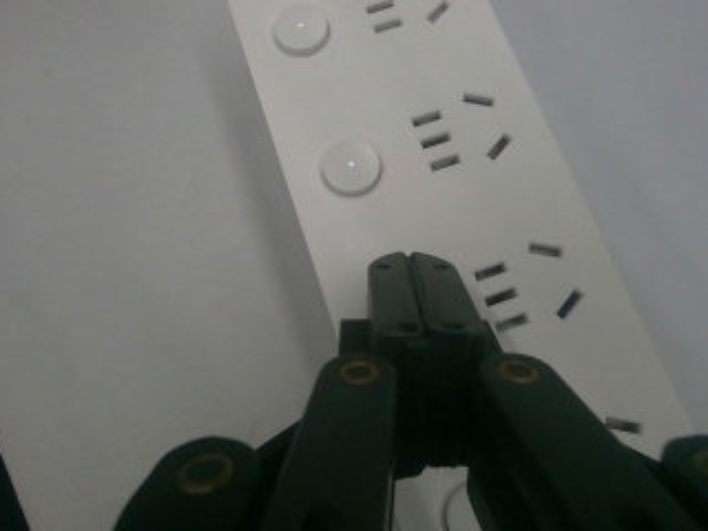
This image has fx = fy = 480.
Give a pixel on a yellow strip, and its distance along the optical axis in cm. This image doesn't seem to have a yellow strip in it.
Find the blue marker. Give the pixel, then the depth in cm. There isn't a blue marker in this view.
